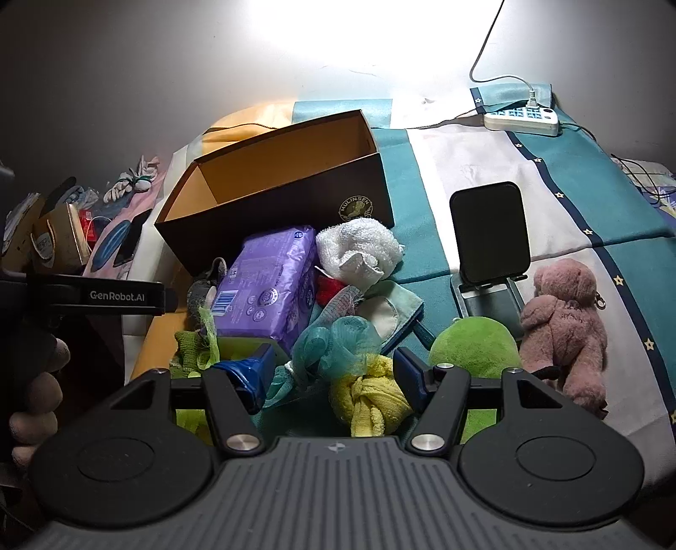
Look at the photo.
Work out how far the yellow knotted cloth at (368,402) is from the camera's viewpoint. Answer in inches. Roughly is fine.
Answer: approx. 9in
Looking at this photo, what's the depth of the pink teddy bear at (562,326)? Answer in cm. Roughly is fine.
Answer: approx. 22cm
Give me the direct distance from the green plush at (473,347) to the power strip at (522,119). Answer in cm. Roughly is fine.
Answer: approx. 55cm
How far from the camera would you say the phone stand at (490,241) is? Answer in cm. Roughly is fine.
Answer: approx. 25cm
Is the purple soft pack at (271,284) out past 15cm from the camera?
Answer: yes
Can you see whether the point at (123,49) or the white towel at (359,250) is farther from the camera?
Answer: the point at (123,49)
